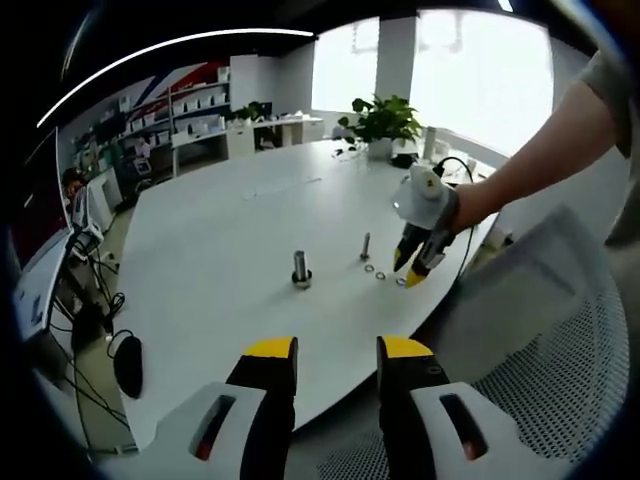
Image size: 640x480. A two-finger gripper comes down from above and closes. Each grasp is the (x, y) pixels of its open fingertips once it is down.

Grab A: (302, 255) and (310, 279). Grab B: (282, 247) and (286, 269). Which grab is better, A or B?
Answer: A

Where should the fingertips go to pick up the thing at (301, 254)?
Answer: [[288, 270], [313, 267]]

